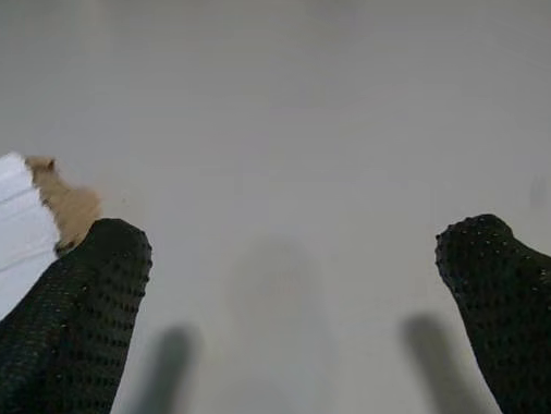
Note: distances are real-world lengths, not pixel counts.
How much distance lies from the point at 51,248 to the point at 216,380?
67mm

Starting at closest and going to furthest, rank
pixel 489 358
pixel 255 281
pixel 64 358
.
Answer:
pixel 64 358
pixel 489 358
pixel 255 281

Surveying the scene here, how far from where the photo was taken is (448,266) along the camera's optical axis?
99mm

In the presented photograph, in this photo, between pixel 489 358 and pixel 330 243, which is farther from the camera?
pixel 330 243

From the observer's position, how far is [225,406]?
12.0cm

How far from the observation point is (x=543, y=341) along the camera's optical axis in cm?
7.1

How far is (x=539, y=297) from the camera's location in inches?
2.83

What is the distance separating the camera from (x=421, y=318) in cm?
14.2

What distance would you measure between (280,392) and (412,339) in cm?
4.4

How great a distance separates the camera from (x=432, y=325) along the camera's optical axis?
5.52 inches

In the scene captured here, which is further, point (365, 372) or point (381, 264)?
point (381, 264)

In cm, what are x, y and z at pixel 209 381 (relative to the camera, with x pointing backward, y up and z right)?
(-12.6, -5.0, -1.9)

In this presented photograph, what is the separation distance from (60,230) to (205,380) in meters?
0.071

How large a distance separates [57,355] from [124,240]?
0.089 ft

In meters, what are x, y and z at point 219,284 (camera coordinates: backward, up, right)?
(-0.155, -0.027, -0.020)

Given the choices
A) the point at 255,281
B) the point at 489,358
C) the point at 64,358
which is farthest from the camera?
the point at 255,281

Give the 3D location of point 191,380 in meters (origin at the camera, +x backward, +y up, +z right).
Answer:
(-0.127, -0.050, -0.024)

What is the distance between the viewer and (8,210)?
151mm

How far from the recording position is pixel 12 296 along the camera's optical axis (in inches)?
5.23

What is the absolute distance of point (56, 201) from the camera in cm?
15.8

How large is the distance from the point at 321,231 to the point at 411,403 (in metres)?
0.073

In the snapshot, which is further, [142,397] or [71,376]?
[142,397]
